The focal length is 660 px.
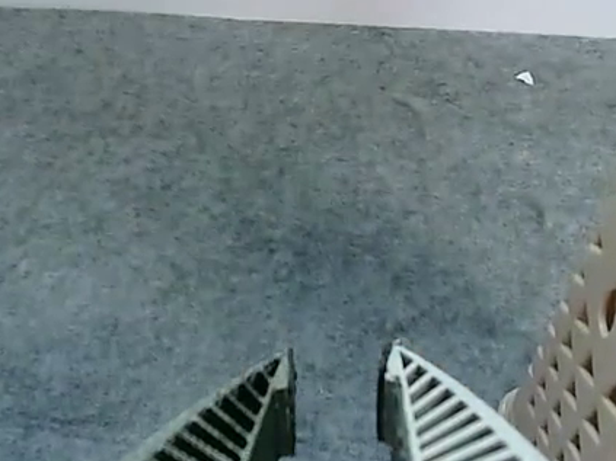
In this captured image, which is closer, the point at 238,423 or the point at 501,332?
the point at 238,423

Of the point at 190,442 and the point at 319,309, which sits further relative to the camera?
the point at 319,309

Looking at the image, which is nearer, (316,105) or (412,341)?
(412,341)

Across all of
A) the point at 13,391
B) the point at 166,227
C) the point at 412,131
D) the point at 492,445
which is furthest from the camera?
the point at 412,131

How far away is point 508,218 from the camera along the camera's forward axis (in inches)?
13.42

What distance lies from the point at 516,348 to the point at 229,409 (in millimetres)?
211

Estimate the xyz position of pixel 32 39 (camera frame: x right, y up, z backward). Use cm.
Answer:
(-17.9, 12.4, -44.4)

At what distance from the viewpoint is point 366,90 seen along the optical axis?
0.405m

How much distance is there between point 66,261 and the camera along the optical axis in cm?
33.4

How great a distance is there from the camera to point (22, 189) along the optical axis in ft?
1.195

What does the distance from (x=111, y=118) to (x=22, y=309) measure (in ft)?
0.432

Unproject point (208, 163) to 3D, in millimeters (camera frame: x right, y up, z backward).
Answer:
(-55, 37, -372)

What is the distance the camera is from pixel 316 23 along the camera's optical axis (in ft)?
1.468

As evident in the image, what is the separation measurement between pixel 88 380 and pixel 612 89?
1.111ft

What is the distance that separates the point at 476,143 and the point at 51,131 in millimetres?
245

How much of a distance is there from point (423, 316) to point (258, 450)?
0.208 m

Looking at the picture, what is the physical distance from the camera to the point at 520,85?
0.405m

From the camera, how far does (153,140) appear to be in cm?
38.4

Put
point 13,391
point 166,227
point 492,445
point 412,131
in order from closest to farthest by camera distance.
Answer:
point 492,445 → point 13,391 → point 166,227 → point 412,131

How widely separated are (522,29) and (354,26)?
110 mm

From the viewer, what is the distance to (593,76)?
0.409 meters

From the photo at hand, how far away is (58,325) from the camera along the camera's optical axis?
0.311 metres

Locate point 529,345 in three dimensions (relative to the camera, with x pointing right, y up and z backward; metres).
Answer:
(0.101, -0.053, -0.295)
